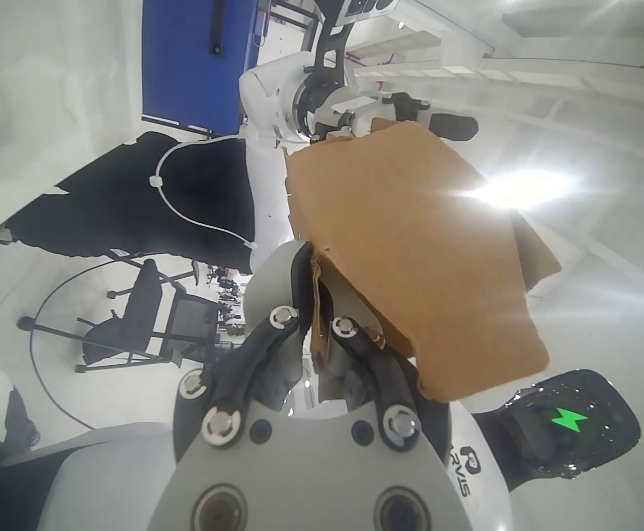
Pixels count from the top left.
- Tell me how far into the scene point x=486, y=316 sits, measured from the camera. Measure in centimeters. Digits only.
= 7.7
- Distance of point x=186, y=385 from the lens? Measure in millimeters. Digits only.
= 69
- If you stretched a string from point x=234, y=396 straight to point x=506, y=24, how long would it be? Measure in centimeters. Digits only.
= 696.0
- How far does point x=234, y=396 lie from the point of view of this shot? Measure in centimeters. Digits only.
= 6.3
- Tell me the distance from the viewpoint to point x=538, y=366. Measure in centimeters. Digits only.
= 6.8
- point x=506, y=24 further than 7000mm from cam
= Nope
